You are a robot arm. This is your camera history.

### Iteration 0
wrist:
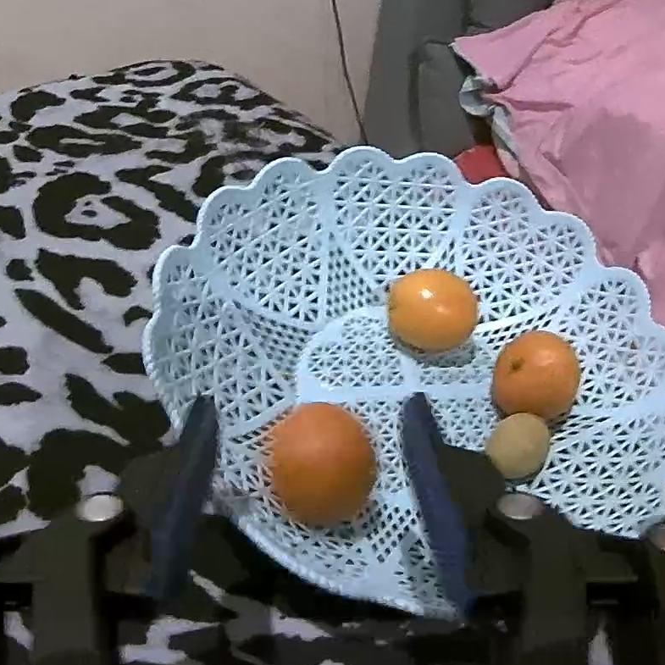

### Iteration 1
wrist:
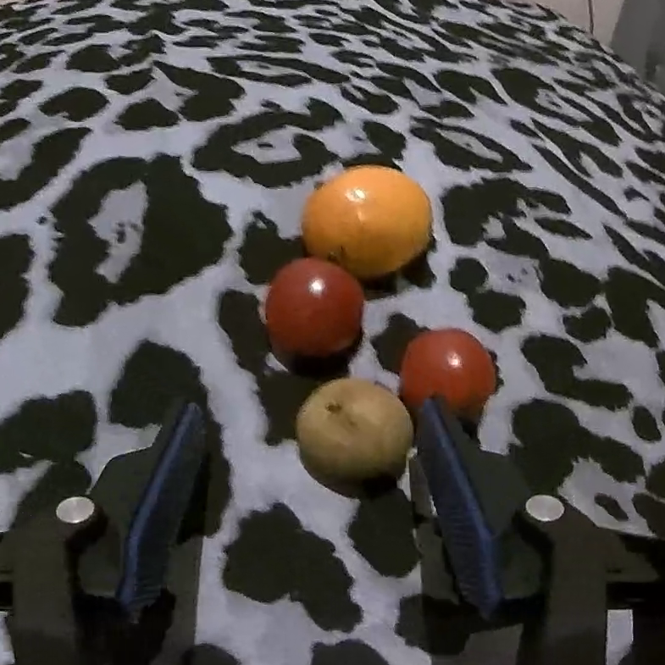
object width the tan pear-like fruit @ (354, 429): 1.2 inches
